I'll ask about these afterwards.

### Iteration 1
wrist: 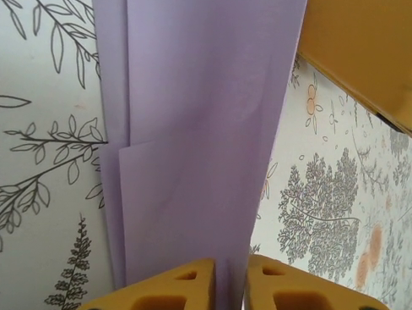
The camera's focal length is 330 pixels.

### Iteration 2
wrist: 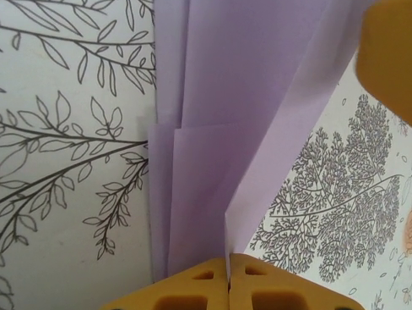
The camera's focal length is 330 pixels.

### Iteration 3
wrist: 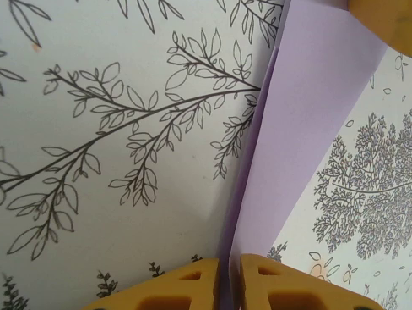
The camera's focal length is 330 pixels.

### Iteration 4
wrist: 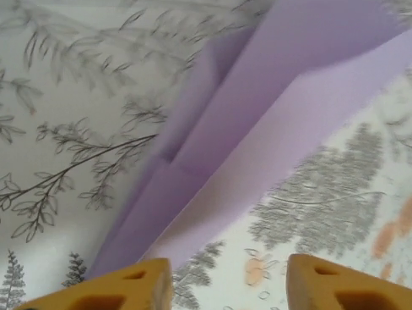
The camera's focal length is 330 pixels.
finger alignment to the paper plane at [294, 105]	3.2 cm right / 2.1 cm up
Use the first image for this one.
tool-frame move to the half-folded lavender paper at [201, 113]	0.8 cm left / 4.0 cm up / 1.9 cm forward
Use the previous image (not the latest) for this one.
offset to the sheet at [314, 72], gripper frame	2.7 cm right / 4.8 cm up / 3.8 cm forward
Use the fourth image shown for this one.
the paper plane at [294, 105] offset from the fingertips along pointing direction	8.5 cm
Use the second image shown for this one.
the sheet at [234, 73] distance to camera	8.9 cm
